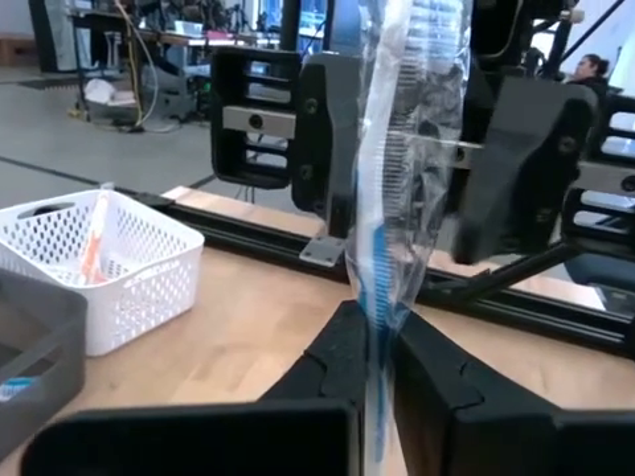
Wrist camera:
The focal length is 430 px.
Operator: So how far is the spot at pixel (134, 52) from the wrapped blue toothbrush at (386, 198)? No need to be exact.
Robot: 4.68 meters.
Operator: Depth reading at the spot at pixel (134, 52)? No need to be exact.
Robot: 4.08 meters.
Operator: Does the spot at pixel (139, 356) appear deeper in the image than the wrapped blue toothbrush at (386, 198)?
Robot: Yep.
